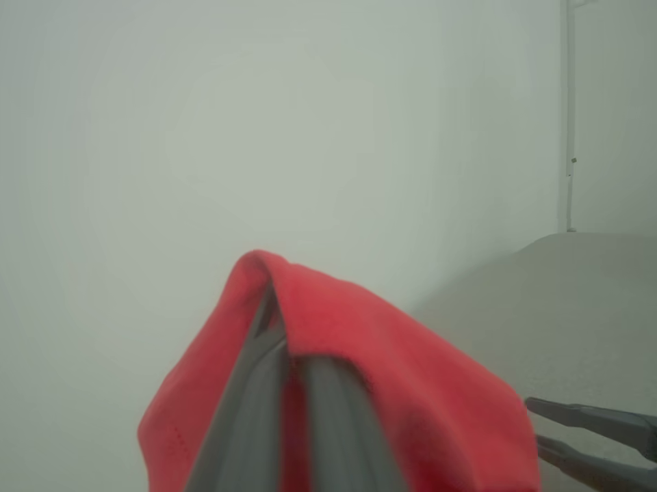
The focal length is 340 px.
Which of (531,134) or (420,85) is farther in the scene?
(531,134)

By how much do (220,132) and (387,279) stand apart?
539 mm

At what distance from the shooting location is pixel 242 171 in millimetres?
587

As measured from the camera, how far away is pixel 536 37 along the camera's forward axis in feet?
3.389

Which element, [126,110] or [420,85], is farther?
[420,85]

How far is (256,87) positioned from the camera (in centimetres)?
58.1

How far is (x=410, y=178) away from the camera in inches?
33.88

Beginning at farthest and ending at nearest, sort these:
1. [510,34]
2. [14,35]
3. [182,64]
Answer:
[510,34] > [182,64] > [14,35]

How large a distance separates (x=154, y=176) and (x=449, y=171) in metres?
0.714

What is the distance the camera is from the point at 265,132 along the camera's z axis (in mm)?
604

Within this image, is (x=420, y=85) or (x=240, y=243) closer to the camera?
(x=240, y=243)

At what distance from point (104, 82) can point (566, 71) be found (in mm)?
1284

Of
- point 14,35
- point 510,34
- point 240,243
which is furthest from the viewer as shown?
point 510,34

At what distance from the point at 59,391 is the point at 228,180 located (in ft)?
1.371

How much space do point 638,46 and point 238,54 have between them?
44.64 inches

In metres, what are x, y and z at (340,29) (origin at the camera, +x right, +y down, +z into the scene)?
(0.023, -0.425, 0.669)

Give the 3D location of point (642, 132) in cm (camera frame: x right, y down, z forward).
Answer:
(93.7, -34.1, 104.7)

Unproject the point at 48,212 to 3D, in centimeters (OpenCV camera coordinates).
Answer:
(-37.4, -4.7, 41.0)

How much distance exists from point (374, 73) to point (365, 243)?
1.224ft

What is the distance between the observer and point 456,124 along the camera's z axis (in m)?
0.927

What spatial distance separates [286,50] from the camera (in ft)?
1.982

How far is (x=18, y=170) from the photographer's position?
0.384 m

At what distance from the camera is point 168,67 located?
1.594ft
